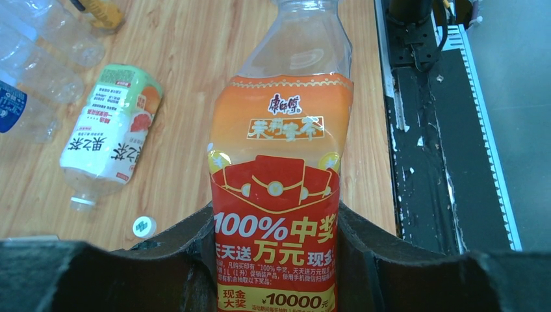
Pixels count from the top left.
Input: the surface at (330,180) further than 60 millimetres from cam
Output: yes
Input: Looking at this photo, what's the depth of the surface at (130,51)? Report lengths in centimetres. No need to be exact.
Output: The camera is 54 centimetres from the surface at (130,51).
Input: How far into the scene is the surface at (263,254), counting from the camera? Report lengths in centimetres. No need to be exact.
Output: About 9 centimetres.
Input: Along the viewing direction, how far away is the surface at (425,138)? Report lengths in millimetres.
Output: Its depth is about 384 millimetres.
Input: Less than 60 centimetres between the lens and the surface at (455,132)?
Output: yes
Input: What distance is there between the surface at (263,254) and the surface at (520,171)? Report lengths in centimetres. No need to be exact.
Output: That's roughly 40 centimetres.
